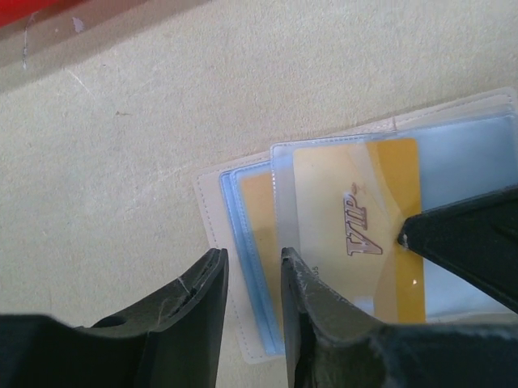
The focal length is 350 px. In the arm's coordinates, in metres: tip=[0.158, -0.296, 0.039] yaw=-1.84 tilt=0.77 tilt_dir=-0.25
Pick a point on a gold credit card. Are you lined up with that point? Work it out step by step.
Gold credit card: at (352, 203)
Spot straight below the gripper: (256, 244)
Offset right in the picture ≈ 0.046 m
Offset up in the picture ≈ 0.021 m
Picture right, in the arm's axes = (cos(yaw), sin(yaw)) = (cos(-1.84), sin(-1.84)) = (-0.266, -0.964)
Picture up, in the arm's axes = (-sin(yaw), cos(yaw)) = (0.964, -0.266)
Move = offset right × picture right + offset up × picture up = 0.046 × (-0.266, -0.964) + 0.021 × (0.964, -0.266) = (0.008, -0.050) m
New position = tip + move = (0.158, -0.296) + (0.008, -0.050) = (0.166, -0.346) m
Length of the move = √(0.008² + (-0.050)²) = 0.051 m
Lined up (within 0.02 m)? 0.051 ≥ 0.02, so no
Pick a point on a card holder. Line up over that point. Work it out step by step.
Card holder: at (466, 153)
Spot straight below the gripper: (256, 244)
Offset right in the picture ≈ 0.103 m
Offset up in the picture ≈ 0.045 m
Picture right, in the arm's axes = (cos(yaw), sin(yaw)) = (cos(-1.84), sin(-1.84)) = (-0.266, -0.964)
Picture up, in the arm's axes = (-sin(yaw), cos(yaw)) = (0.964, -0.266)
Move = offset right × picture right + offset up × picture up = 0.103 × (-0.266, -0.964) + 0.045 × (0.964, -0.266) = (0.016, -0.111) m
New position = tip + move = (0.158, -0.296) + (0.016, -0.111) = (0.174, -0.407) m
Length of the move = √(0.016² + (-0.111)²) = 0.112 m
Lined up before the move (within 0.02 m)? 0.112 ≥ 0.02, so no
